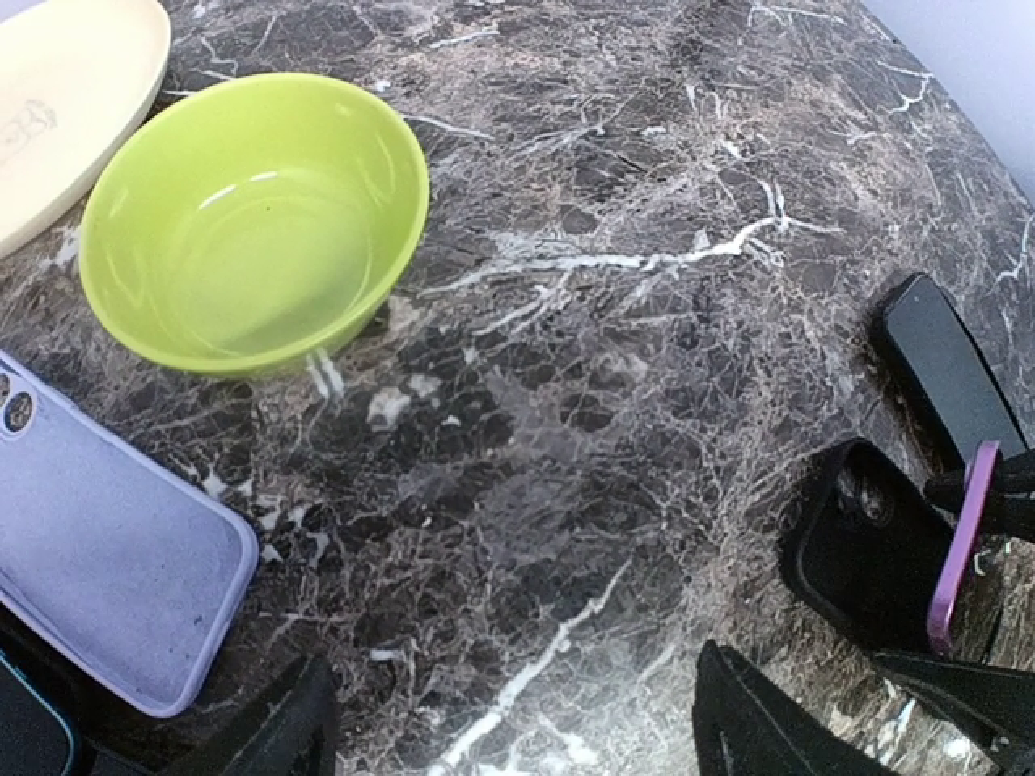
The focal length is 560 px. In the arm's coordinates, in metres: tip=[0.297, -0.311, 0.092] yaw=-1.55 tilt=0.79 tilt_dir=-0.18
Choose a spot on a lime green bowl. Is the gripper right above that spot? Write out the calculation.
Lime green bowl: at (253, 225)
Going straight down, the gripper lands at: (467, 644)
Offset right in the image ≈ -0.083 m
Offset up in the image ≈ 0.143 m
Image right, in the arm's axes = (cos(yaw), sin(yaw)) = (cos(-1.55), sin(-1.55)) = (0.021, -1.000)
Image up, in the arm's axes = (-sin(yaw), cos(yaw)) = (1.000, 0.021)
Move = offset right × image right + offset up × image up = -0.083 × (0.021, -1.000) + 0.143 × (1.000, 0.021) = (0.141, 0.086) m
New position = tip + move = (0.297, -0.311) + (0.141, 0.086) = (0.438, -0.225) m
Distance to move = √(0.141² + 0.086²) = 0.165 m
Lined up (within 0.02 m)? 0.165 ≥ 0.02, so no
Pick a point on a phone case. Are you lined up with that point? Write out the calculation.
Phone case: at (126, 566)
Going straight down, the gripper lands at: (467, 644)
Offset right in the image ≈ -0.115 m
Offset up in the image ≈ 0.018 m
Image right, in the arm's axes = (cos(yaw), sin(yaw)) = (cos(-1.55), sin(-1.55)) = (0.021, -1.000)
Image up, in the arm's axes = (-sin(yaw), cos(yaw)) = (1.000, 0.021)
Move = offset right × image right + offset up × image up = -0.115 × (0.021, -1.000) + 0.018 × (1.000, 0.021) = (0.016, 0.115) m
New position = tip + move = (0.297, -0.311) + (0.016, 0.115) = (0.313, -0.196) m
Distance to move = √(0.016² + 0.115²) = 0.116 m
Lined up (within 0.02 m)? 0.116 ≥ 0.02, so no
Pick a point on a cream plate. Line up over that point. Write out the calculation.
Cream plate: at (81, 60)
Going straight down, the gripper lands at: (467, 644)
Offset right in the image ≈ -0.224 m
Offset up in the image ≈ 0.266 m
Image right, in the arm's axes = (cos(yaw), sin(yaw)) = (cos(-1.55), sin(-1.55)) = (0.021, -1.000)
Image up, in the arm's axes = (-sin(yaw), cos(yaw)) = (1.000, 0.021)
Move = offset right × image right + offset up × image up = -0.224 × (0.021, -1.000) + 0.266 × (1.000, 0.021) = (0.261, 0.230) m
New position = tip + move = (0.297, -0.311) + (0.261, 0.230) = (0.558, -0.081) m
Distance to move = √(0.261² + 0.230²) = 0.348 m
Lined up already (within 0.02 m)? 0.348 ≥ 0.02, so no
